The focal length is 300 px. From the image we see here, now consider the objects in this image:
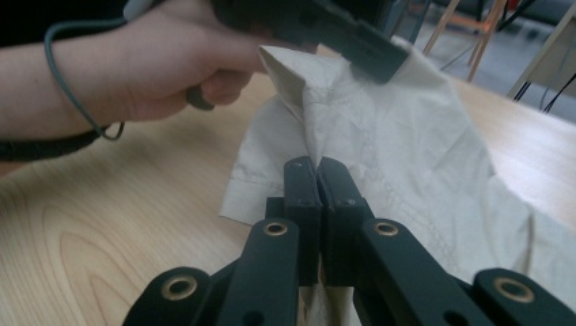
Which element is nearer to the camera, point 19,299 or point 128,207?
point 19,299

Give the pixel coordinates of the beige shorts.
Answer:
(400, 163)

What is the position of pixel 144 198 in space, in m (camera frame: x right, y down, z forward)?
(-0.100, 0.025, 0.207)

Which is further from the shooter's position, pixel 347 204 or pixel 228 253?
pixel 228 253

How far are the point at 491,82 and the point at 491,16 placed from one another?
41.8cm

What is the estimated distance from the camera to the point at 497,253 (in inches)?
7.62

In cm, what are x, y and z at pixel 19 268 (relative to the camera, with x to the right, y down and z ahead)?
(-14.9, 5.9, 16.4)

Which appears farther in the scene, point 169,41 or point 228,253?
point 228,253

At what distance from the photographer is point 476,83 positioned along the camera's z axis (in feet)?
6.50

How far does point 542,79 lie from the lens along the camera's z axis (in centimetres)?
122.6

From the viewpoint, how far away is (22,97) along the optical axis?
154 mm

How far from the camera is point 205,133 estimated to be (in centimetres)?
26.7

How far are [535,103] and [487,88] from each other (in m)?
0.28

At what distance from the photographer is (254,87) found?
33.4 cm

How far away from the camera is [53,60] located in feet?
0.51

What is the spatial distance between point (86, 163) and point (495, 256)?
298mm

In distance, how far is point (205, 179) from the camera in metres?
0.23

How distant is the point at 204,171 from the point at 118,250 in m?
0.08
